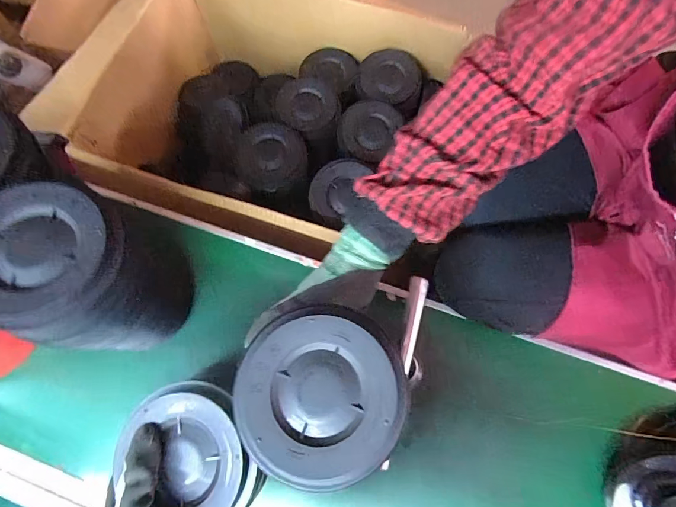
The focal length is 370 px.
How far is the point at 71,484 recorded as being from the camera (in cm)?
41.1

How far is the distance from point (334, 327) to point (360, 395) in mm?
52

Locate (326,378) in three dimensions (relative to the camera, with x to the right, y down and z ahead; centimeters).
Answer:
(-0.9, 9.1, 26.8)

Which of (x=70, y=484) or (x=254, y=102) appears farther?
(x=254, y=102)

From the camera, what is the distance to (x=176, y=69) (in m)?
0.91

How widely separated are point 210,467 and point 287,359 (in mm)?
117

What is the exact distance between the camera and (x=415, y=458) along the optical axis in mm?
440

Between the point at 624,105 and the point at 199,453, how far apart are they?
0.57 m

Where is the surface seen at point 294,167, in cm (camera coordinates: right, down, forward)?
(-7.3, -14.4, 61.9)

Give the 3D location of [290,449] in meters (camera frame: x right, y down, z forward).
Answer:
(-0.032, 0.133, 0.251)

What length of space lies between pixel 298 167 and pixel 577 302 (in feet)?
1.45

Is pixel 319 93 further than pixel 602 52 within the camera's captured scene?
Yes

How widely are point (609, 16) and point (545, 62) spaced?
1.64 inches

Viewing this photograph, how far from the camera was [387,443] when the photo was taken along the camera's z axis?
0.25 m

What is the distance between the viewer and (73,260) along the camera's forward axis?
28.5cm

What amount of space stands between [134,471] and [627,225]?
0.57 m

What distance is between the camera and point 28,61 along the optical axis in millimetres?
964

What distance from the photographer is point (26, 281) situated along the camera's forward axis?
0.27 m

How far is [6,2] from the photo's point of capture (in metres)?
1.41

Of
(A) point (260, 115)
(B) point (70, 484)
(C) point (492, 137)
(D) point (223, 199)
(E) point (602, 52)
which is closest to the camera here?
(E) point (602, 52)

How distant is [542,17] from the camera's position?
0.27 metres

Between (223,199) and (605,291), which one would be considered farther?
(223,199)

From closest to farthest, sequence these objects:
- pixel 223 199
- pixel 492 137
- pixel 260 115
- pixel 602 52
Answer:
pixel 602 52
pixel 492 137
pixel 223 199
pixel 260 115
